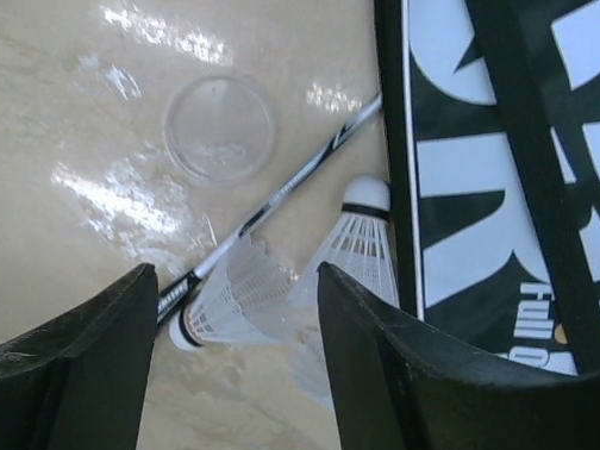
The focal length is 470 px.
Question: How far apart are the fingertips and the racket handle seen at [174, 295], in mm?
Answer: 145 millimeters

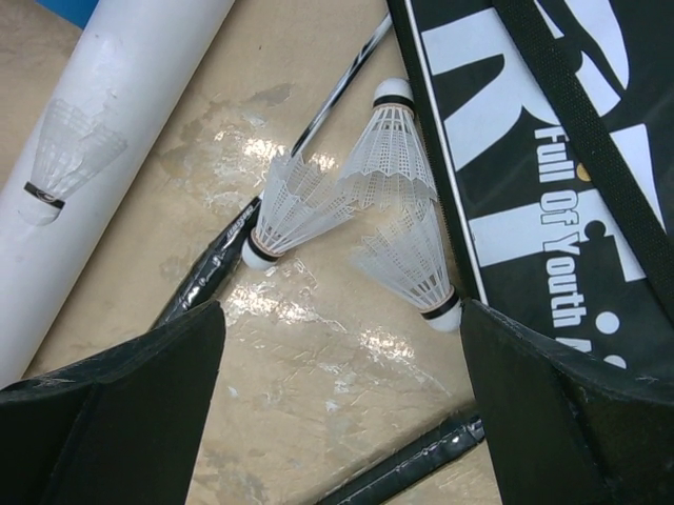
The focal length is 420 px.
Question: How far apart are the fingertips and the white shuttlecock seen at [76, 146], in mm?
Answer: 223 millimeters

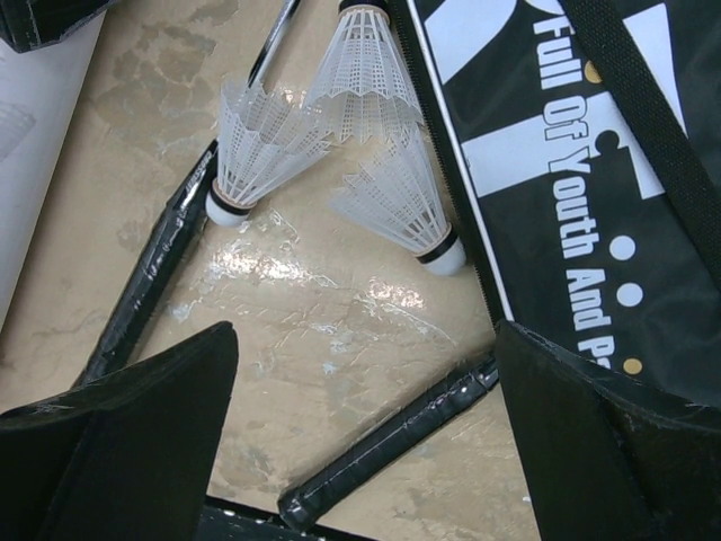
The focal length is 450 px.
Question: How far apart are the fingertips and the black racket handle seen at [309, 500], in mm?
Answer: 190 millimeters

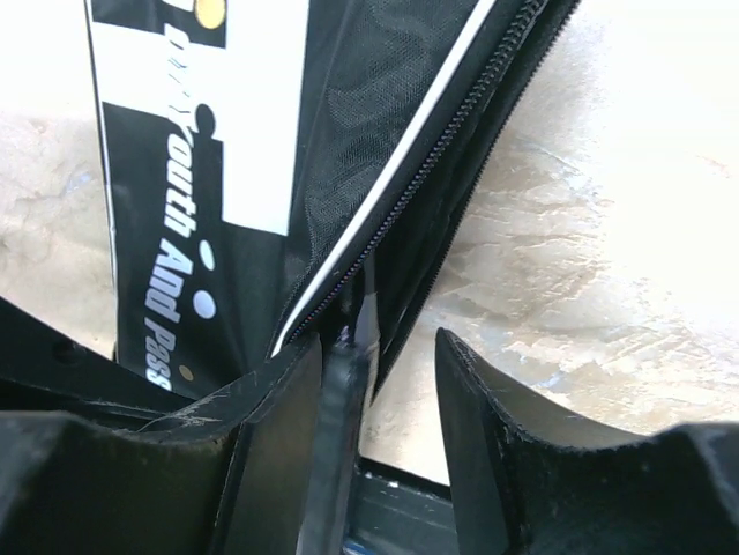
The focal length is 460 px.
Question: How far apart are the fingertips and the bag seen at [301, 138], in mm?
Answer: 68 millimeters

